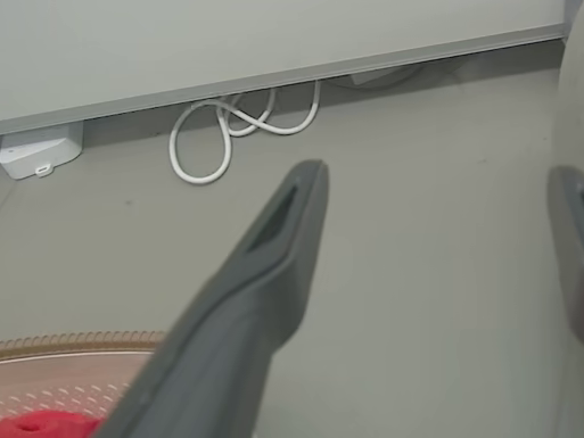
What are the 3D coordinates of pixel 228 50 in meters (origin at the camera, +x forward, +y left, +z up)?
(0.659, 0.073, 0.193)

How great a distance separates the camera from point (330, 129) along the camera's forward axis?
0.703 metres

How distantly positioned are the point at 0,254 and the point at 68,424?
366 millimetres

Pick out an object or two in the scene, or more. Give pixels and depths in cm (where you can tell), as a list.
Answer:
- basket [93, 348]: 40.9 cm
- white cable [230, 126]
- white box [41, 150]: 80.5 cm

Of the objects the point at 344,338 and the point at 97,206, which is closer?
the point at 344,338

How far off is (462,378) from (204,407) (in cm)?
43.1

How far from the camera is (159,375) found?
74mm

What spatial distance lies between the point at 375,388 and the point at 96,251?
0.366 metres

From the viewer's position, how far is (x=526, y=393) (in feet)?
1.424

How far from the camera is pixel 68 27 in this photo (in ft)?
2.151

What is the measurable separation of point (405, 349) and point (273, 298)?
43.3 centimetres

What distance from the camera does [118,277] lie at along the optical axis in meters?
0.659

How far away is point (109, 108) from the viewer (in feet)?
2.438

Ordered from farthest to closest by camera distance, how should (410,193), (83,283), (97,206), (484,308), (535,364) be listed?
(97,206) → (83,283) → (410,193) → (484,308) → (535,364)

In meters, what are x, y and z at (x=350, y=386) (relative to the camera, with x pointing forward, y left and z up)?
(0.493, -0.050, -0.142)

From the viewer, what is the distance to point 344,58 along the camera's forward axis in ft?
2.128

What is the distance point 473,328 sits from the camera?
0.483m
